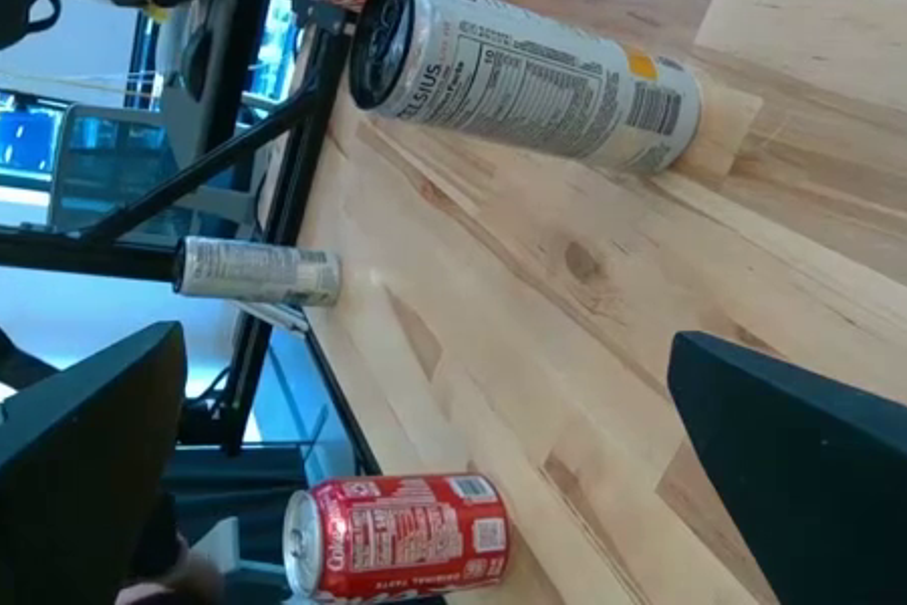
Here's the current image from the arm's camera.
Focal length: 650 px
lateral offset of the red can @ (394, 537) from the gripper fingers? Give it in mm. Answer: left by 3 mm
lateral offset of the pale can @ (470, 67) from the gripper fingers? Give it in mm. Answer: right by 24 mm
Is the pale can @ (470, 67) beyond where the jaws end up after a 110 mm advance along their pointing direction? Reply YES or NO. Answer: YES
What's the range from the camera to the red can @ (394, 537)? Give it in mm. Answer: ~348 mm
In the eye-in-hand camera, how far vertically is the pale can @ (470, 67) from the gripper's approach line? Give it in mm. Answer: up by 31 mm
Seen from my wrist camera, is the red can @ (394, 537) above or below my line, and how far? Give it in mm. Answer: down by 214 mm
